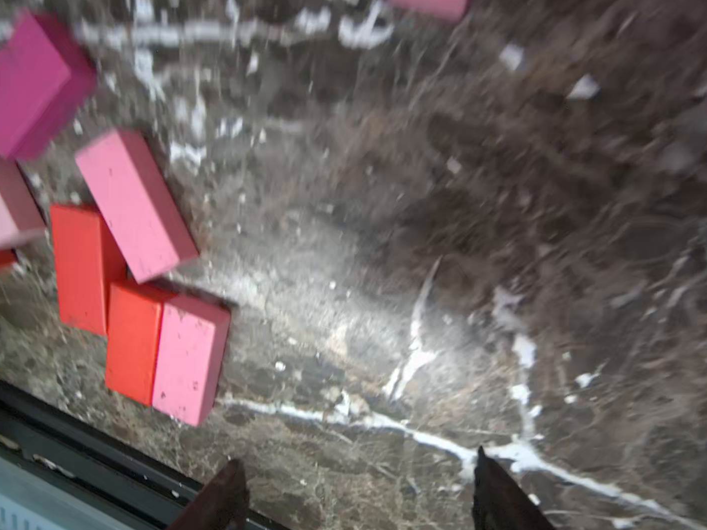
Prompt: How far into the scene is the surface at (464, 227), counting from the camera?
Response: Approximately 14.5cm.

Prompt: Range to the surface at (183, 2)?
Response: It's about 15.0cm away.

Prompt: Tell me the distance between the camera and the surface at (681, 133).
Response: That's 12.3cm.

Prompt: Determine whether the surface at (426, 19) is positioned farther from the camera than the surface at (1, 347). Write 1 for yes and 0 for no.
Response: 0

